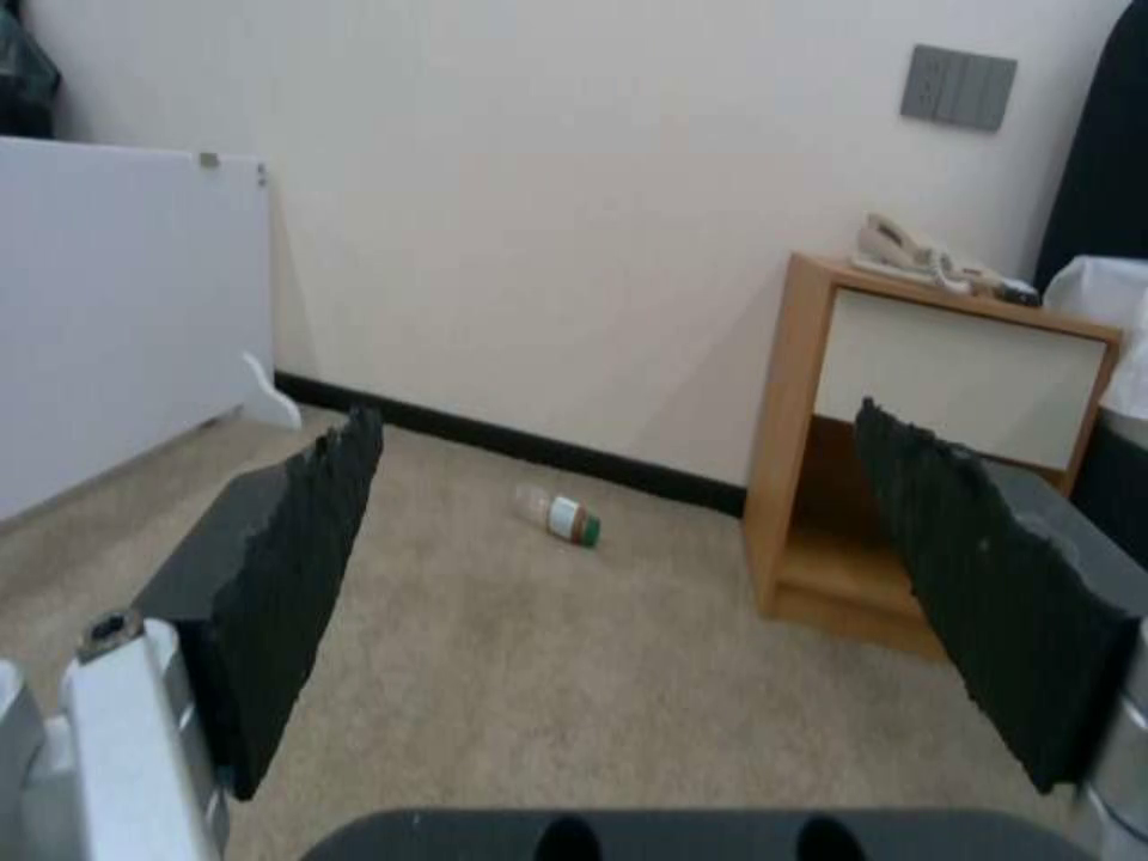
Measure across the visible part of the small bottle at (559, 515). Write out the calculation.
Real size: about 17.1 cm
Endpoints: (514, 494), (599, 534)
Size in pixels = sqrt((599 - 514)^2 + (534 - 494)^2) = 94 px
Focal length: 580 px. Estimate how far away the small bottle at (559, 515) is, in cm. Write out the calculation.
Distance from the camera = focal length * real size / size in pixels = 580 * 17.1 / 94 = 105.5 cm
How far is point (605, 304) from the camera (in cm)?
120.3
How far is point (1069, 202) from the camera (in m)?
0.967
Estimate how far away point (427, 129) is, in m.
1.169
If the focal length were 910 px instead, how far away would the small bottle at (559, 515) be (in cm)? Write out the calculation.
Distance from the camera = focal length * real size / size in pixels = 910 * 17.1 / 94 = 165.5 cm
